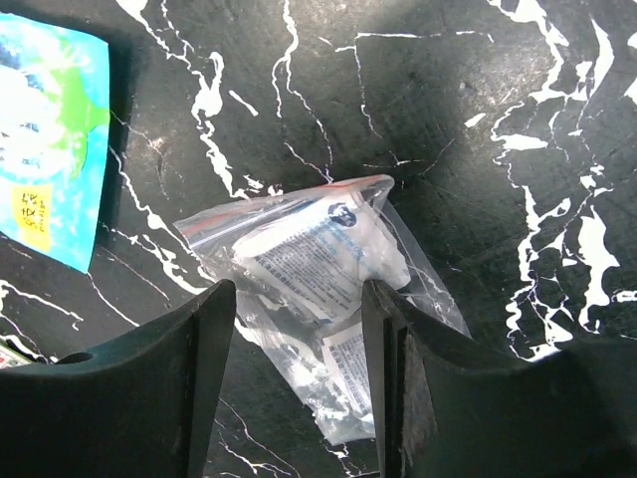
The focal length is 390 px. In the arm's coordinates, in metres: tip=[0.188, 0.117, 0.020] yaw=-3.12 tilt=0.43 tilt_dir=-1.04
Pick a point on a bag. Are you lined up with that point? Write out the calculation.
Bag: at (300, 251)
Spot straight below the gripper: (297, 286)
Error right in the picture ≈ 0.001 m
Error up in the picture ≈ 0.018 m
Picture right, in the arm's axes = (cos(yaw), sin(yaw)) = (cos(-3.12), sin(-3.12)) = (-1.000, -0.022)
Picture up, in the arm's axes = (-sin(yaw), cos(yaw)) = (0.022, -1.000)
Move = error right × picture right + error up × picture up = 0.001 × (-1.000, -0.022) + 0.018 × (0.022, -1.000) = (-0.001, -0.018) m
New position = tip + move = (0.188, 0.117) + (-0.001, -0.018) = (0.187, 0.099) m
Distance to move = √((-0.001)² + (-0.018)²) = 0.018 m
Lined up (within 0.02 m)? 0.018 < 0.02, so yes
